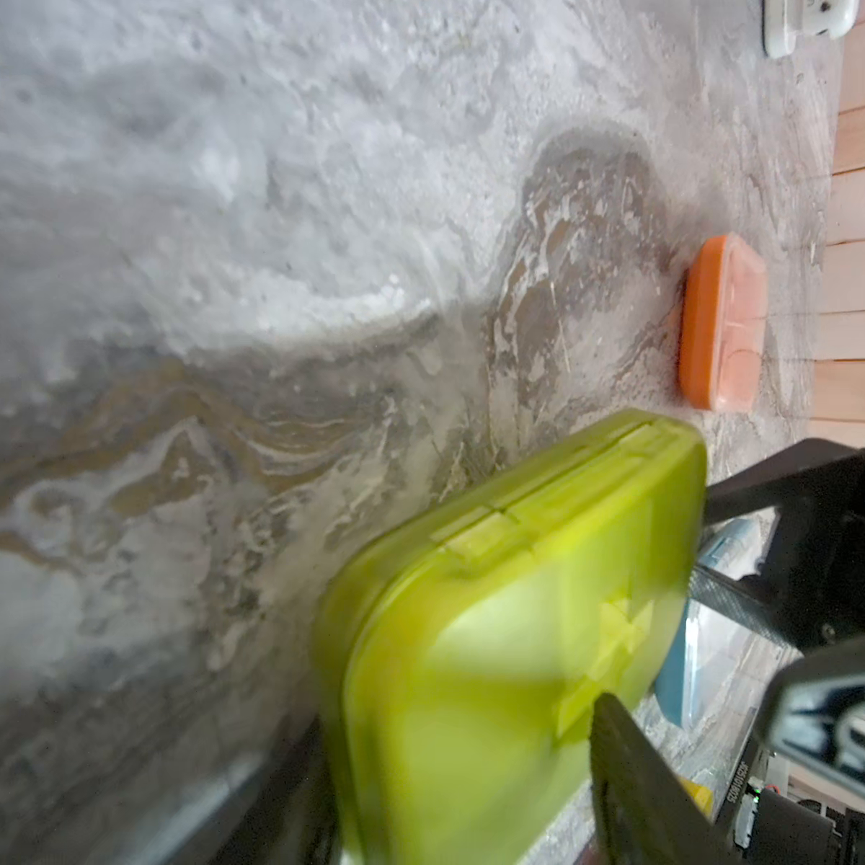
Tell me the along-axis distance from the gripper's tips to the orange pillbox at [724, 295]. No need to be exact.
around 13 cm
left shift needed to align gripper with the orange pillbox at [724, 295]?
no
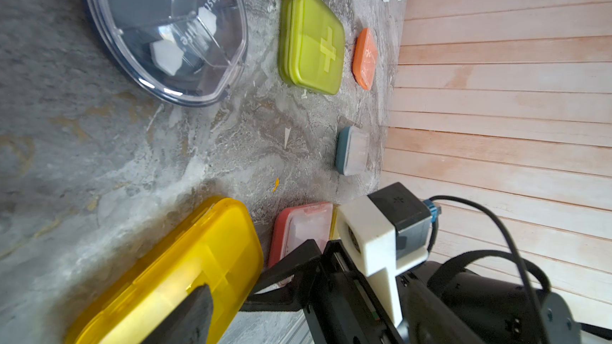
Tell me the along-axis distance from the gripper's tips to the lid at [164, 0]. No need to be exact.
around 6 cm
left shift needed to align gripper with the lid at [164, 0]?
yes
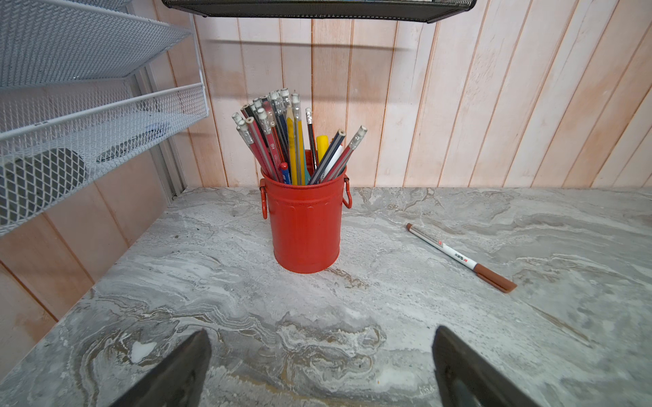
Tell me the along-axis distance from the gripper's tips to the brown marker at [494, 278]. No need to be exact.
around 14 cm
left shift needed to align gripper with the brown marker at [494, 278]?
no
